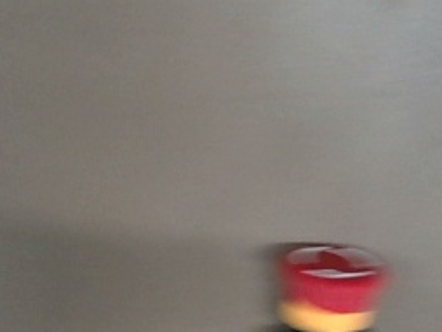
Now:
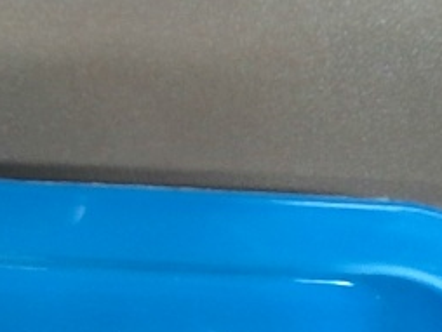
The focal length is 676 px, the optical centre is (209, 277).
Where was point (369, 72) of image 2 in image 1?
out of view
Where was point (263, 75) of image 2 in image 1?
out of view
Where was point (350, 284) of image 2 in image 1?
out of view
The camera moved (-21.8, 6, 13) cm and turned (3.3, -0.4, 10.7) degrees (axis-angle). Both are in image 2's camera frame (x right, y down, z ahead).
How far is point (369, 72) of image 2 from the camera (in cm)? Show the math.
Match in image 1: out of view, so can't triangulate
Estimated depth ≈ 14.6 cm
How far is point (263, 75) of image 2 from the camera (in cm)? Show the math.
Match in image 1: out of view, so can't triangulate
Estimated depth ≈ 14.5 cm
